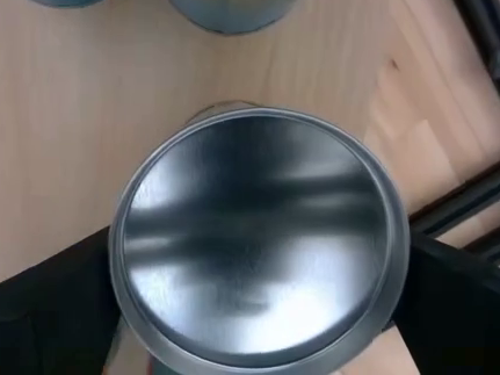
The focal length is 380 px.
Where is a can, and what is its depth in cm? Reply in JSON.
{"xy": [255, 243], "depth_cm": 8.4}
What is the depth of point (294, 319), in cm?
8.4
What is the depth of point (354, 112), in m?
0.176
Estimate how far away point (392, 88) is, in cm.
31.9
